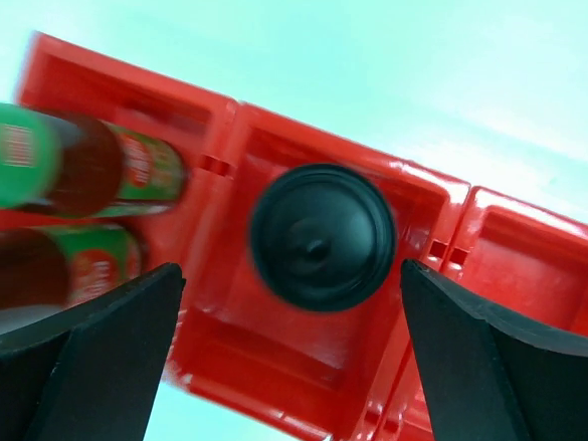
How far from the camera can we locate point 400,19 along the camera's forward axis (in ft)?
0.87

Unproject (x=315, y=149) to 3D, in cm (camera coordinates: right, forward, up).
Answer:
(1.0, 19.5, 3.5)

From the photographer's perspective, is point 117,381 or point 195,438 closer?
point 117,381

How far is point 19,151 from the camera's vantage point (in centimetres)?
14.2

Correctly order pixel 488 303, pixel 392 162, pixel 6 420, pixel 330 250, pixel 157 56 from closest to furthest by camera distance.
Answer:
pixel 6 420 < pixel 488 303 < pixel 330 250 < pixel 392 162 < pixel 157 56

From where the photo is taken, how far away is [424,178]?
186 mm

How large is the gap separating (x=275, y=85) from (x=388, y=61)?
0.258ft

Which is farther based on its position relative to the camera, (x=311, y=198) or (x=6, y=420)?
(x=311, y=198)

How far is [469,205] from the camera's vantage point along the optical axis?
18.2 centimetres

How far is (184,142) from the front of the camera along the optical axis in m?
0.28

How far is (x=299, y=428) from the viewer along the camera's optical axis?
23.5 cm

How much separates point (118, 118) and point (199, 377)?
0.615 feet

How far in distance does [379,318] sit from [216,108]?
0.15 meters

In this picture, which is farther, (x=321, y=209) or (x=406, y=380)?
(x=406, y=380)

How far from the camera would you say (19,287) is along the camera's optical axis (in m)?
0.18

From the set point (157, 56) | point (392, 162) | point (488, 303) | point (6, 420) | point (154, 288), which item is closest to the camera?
point (6, 420)

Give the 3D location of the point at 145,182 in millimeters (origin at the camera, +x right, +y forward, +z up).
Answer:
(-81, 219, 21)

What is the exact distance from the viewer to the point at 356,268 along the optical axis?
15.9 centimetres

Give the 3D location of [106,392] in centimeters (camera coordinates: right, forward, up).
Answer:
(-4.4, 9.4, -4.1)

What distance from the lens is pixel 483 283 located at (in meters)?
0.26

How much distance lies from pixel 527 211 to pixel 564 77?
0.429 feet

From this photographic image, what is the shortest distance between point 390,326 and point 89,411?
147mm

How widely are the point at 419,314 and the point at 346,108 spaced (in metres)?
0.18
